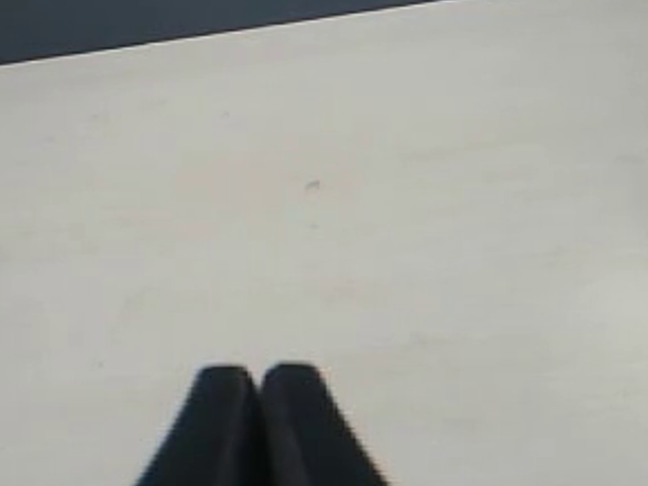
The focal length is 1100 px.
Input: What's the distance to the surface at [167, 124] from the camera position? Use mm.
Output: 619 mm
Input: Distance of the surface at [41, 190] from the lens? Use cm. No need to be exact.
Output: 58 cm
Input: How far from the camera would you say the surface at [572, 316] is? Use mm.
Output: 440 mm
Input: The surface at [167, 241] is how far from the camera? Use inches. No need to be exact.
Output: 20 in
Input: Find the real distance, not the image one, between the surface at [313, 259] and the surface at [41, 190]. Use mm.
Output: 172 mm
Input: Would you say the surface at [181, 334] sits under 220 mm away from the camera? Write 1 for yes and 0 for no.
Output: 0
